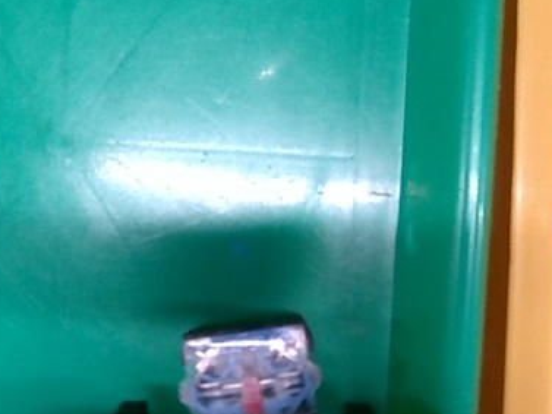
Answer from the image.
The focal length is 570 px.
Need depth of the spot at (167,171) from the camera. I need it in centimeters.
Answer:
About 17.7 centimeters.
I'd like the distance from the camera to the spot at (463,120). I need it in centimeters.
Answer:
About 16.1 centimeters.
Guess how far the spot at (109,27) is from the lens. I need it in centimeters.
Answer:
About 17.7 centimeters.
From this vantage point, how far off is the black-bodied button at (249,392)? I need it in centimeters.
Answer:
About 14.7 centimeters.
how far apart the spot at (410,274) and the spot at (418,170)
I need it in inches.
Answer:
About 1.3 inches.
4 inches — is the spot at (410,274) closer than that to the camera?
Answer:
No.
